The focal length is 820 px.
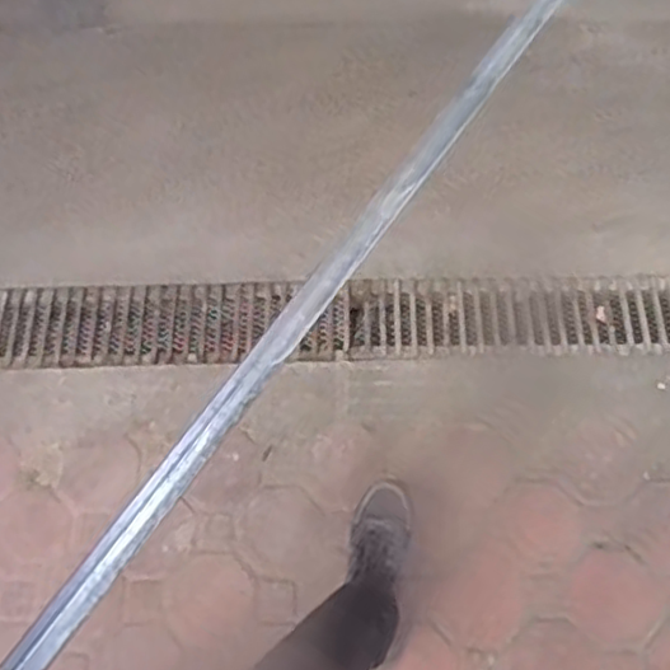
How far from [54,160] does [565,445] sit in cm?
127.3

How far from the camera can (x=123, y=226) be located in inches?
71.17

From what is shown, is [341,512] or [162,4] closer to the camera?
[341,512]

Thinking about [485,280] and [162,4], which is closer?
[485,280]

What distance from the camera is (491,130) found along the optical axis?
5.957 feet

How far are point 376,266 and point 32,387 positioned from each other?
2.378ft

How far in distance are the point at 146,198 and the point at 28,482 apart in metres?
0.66

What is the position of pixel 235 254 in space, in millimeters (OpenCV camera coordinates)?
(-215, -175, 1773)

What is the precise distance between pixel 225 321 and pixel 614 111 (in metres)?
1.01

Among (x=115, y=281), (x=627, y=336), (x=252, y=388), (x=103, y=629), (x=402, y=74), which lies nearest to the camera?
(x=252, y=388)

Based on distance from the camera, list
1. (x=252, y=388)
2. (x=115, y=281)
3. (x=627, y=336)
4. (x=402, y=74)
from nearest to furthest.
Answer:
(x=252, y=388) < (x=627, y=336) < (x=115, y=281) < (x=402, y=74)

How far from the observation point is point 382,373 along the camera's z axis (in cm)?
160.3

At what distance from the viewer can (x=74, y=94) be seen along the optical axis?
1.95 meters

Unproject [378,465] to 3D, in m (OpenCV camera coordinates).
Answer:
(0.079, 0.238, 1.516)

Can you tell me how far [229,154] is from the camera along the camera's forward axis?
184.1 cm

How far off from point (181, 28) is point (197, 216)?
1.773ft

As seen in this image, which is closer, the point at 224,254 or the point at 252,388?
the point at 252,388

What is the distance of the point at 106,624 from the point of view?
1.44m

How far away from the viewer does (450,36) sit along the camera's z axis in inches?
77.37

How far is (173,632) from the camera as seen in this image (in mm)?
1449

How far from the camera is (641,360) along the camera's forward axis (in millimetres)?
1572

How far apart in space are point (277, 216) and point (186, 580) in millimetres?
768

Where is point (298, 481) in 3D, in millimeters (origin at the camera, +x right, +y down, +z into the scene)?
(-67, 263, 1506)
